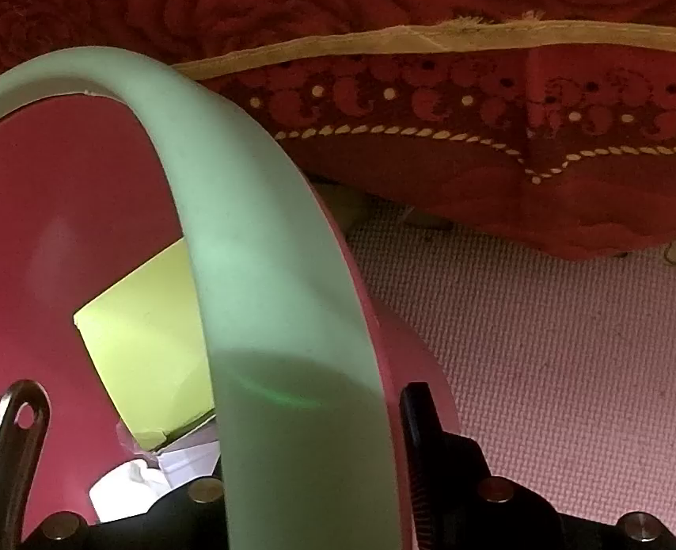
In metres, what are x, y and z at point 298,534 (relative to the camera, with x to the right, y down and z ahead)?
(-0.006, 0.036, 0.061)

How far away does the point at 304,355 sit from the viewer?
7.4 centimetres

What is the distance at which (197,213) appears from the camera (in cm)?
8.4

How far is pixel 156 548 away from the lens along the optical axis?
7.0 centimetres

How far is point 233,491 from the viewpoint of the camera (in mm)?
65

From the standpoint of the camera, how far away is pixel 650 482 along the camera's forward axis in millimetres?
185

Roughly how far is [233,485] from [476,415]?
0.617 ft

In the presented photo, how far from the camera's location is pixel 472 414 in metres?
0.230

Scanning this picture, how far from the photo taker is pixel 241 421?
6.9 centimetres

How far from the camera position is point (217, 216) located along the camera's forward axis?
8.3 cm

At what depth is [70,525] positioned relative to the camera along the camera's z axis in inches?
2.82

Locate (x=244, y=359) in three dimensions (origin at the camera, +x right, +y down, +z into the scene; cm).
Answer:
(-1.4, 1.3, 7.2)

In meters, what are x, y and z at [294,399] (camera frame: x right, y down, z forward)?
(-0.006, 0.018, 0.070)
